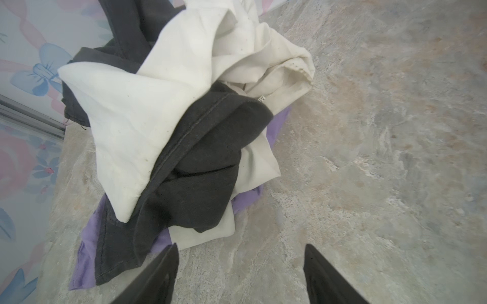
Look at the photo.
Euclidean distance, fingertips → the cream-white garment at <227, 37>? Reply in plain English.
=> The distance separating the cream-white garment at <227, 37> from the fingertips is 171 mm.
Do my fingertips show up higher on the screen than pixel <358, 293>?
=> Yes.
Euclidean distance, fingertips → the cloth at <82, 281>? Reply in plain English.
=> The distance separating the cloth at <82, 281> from the fingertips is 328 mm.
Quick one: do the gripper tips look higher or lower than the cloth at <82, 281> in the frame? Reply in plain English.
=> The gripper tips are higher in the frame.
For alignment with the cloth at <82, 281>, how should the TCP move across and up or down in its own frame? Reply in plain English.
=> The sideways and vertical offset from the gripper's axis to the cloth at <82, 281> is 245 mm left and 195 mm down.
